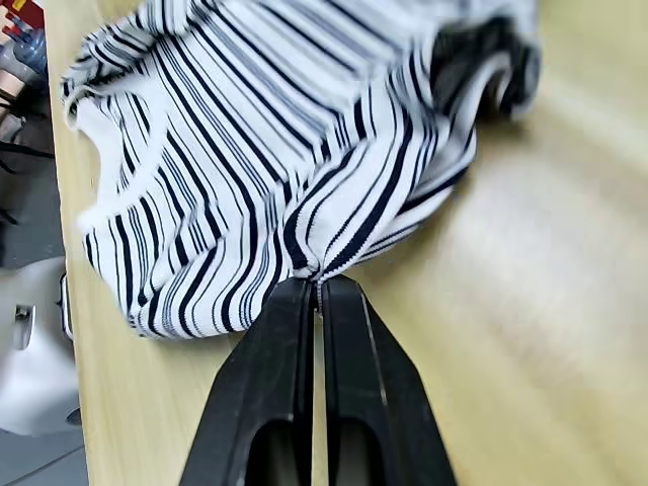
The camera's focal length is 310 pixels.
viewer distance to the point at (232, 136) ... 17 centimetres
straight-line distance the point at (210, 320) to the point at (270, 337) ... 7 centimetres
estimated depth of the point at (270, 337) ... 7 centimetres
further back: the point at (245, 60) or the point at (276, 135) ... The point at (245, 60)
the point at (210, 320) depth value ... 13 centimetres
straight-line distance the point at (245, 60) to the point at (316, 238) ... 14 centimetres
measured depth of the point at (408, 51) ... 12 centimetres
